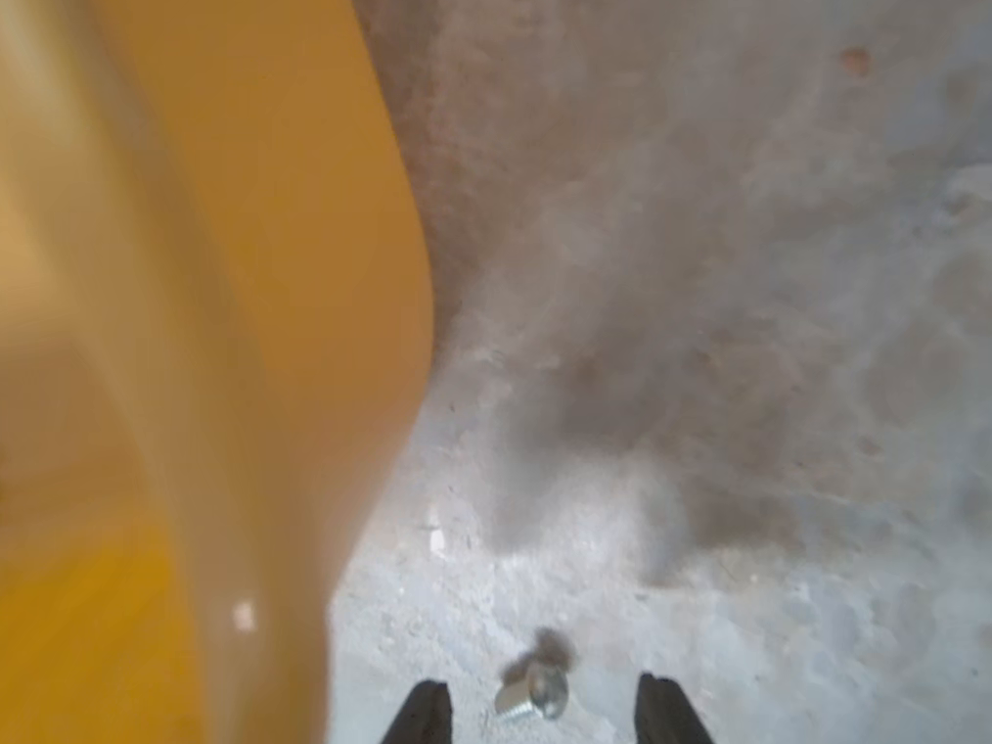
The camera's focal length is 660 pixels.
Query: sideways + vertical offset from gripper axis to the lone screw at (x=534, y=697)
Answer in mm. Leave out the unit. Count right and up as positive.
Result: (-2, -21)
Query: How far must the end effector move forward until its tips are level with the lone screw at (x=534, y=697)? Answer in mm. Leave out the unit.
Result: 17
